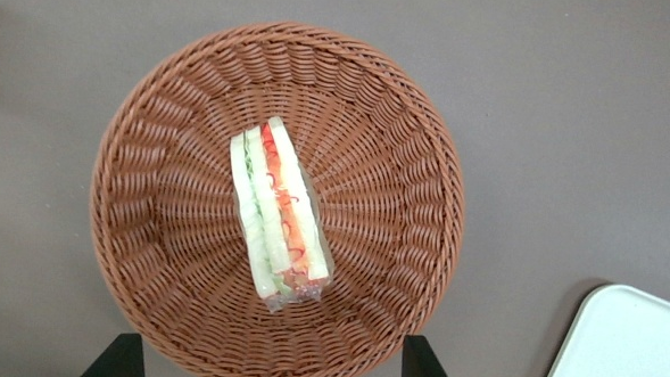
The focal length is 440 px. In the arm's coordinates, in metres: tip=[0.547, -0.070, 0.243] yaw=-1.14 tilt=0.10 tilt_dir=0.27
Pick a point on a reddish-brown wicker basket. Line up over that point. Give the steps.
Reddish-brown wicker basket: at (370, 137)
Spot straight below the gripper: (285, 273)
Gap right in the image ≈ 0.071 m
Gap up in the image ≈ 0.093 m
Image right, in the arm's axes = (cos(yaw), sin(yaw)) = (cos(-1.14), sin(-1.14)) = (0.418, -0.909)
Image up, in the arm's axes = (-sin(yaw), cos(yaw)) = (0.909, 0.418)
Move = gap right · image right + gap up · image up = 0.071 · (0.418, -0.909) + 0.093 · (0.909, 0.418) = (0.114, -0.026) m
Target = tip + move = (0.547, -0.070) + (0.114, -0.026) = (0.661, -0.096) m
Distance to move = √(0.114² + (-0.026)²) = 0.117 m
Lined up before moving (within 0.02 m)? 0.117 ≥ 0.02, so no
